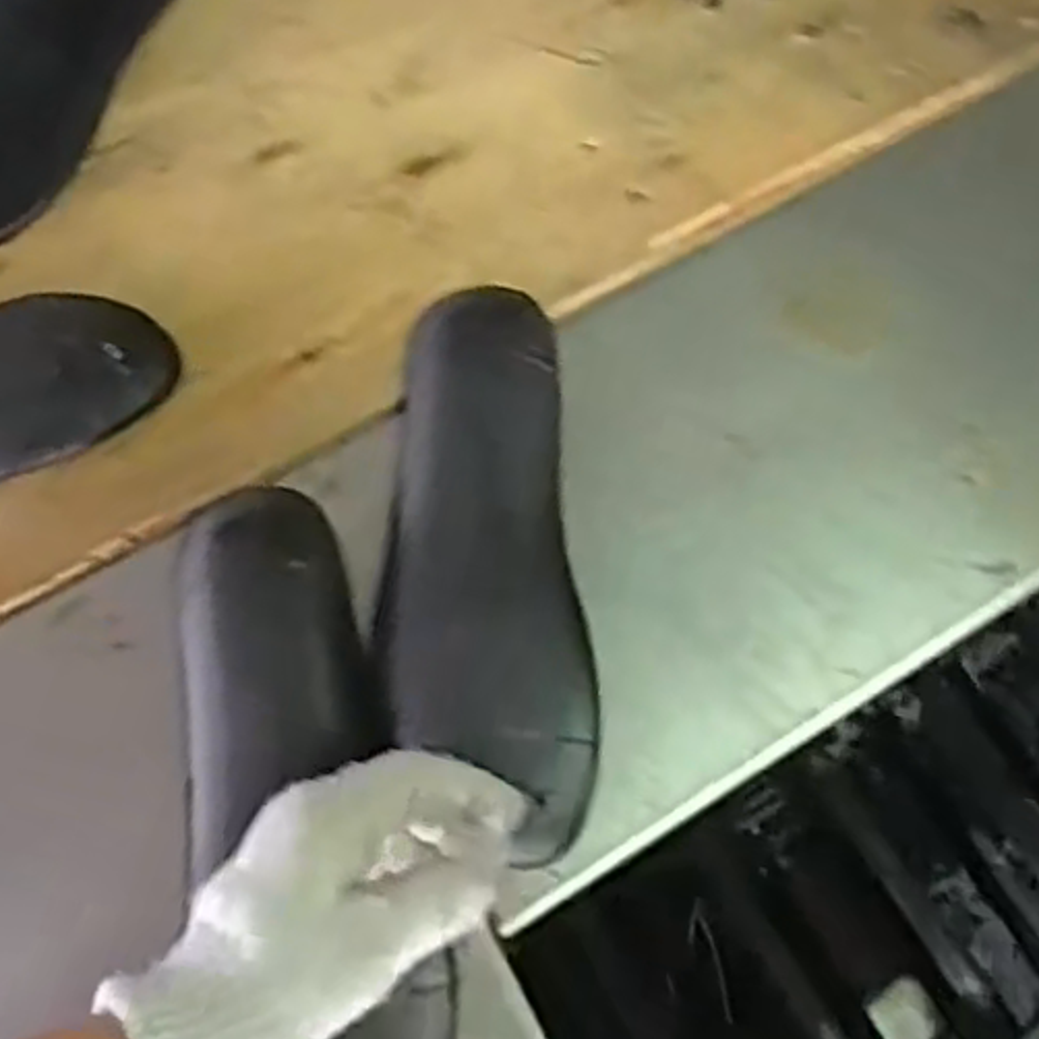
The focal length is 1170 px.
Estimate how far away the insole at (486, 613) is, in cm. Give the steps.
Opposite edges: (453, 293), (522, 868)
Real size ≈ 27.2 cm
Apparent size = √((522 - 453)² + (868 - 293)²) = 579 px
Distance = focal length × real size / apparent size = 1170 × 27.2 / 579 = 55.0 cm
